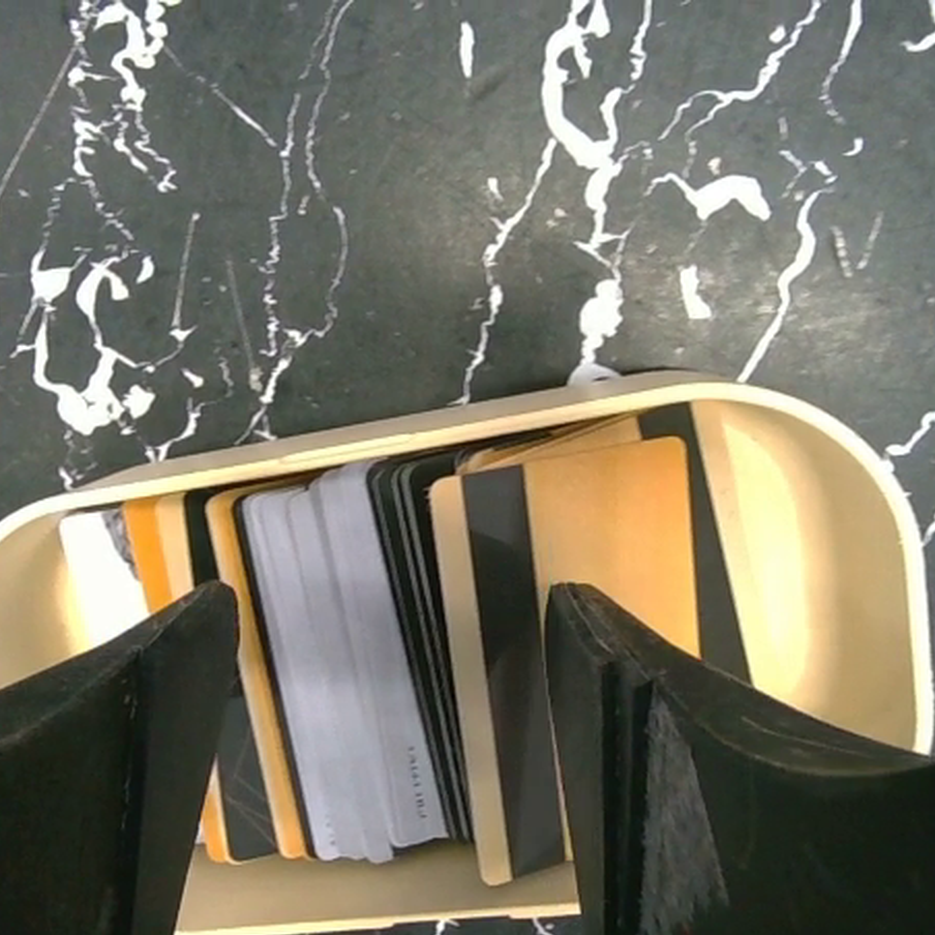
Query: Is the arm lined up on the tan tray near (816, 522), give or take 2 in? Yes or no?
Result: no
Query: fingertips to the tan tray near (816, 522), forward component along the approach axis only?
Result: 0.022 m
